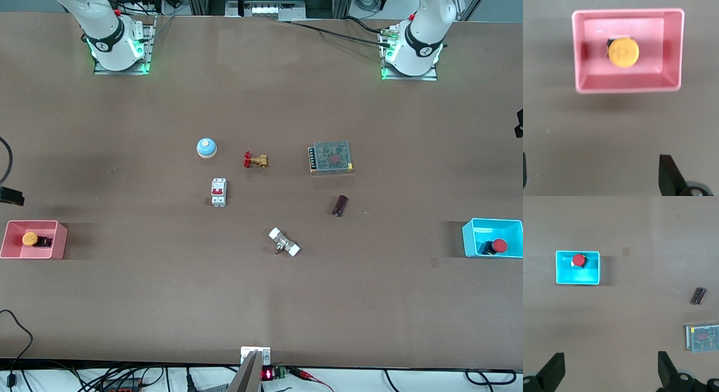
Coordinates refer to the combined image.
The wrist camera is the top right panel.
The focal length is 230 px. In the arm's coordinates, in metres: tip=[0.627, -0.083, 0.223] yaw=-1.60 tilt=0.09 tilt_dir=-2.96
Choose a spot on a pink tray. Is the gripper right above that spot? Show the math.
Pink tray: at (672, 47)
Spot straight below the gripper: (599, 86)
Offset right in the image ≈ 0.108 m
Offset up in the image ≈ 0.067 m
Image right, in the arm's axes = (cos(yaw), sin(yaw)) = (cos(-1.60), sin(-1.60)) = (-0.029, -1.000)
Image up, in the arm's axes = (-sin(yaw), cos(yaw)) = (1.000, -0.029)
Move = offset right × image right + offset up × image up = 0.108 × (-0.029, -1.000) + 0.067 × (1.000, -0.029) = (0.064, -0.110) m
Target = tip + move = (0.627, -0.083) + (0.064, -0.110) = (0.691, -0.193) m
Length of the move = √(0.064² + (-0.110)²) = 0.127 m
Lined up (within 0.02 m)? 0.127 ≥ 0.02, so no
